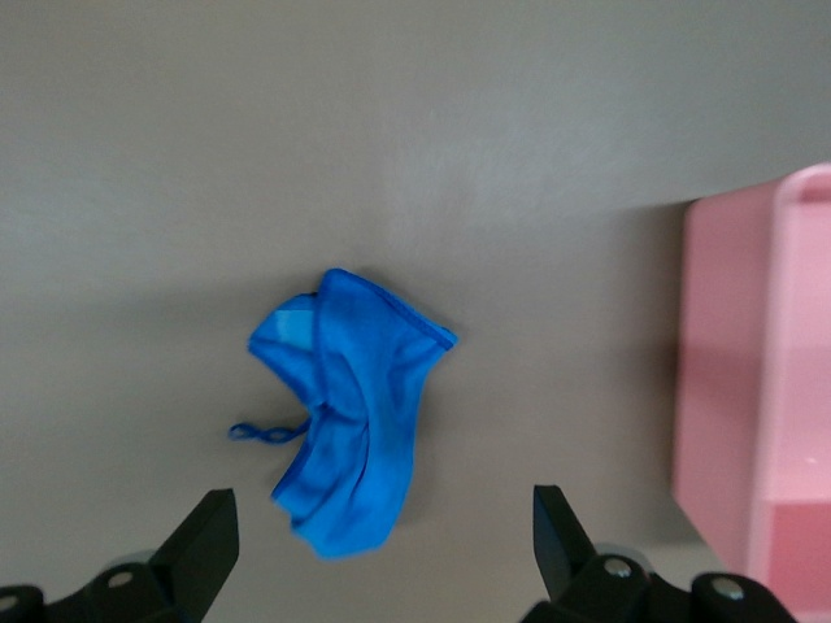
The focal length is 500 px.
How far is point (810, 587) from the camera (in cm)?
28.9
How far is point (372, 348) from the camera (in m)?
0.305
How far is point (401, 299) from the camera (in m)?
0.329
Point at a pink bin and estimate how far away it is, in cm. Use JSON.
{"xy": [755, 382], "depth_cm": 25.6}
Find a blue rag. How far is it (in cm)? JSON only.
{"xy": [356, 353], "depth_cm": 30.0}
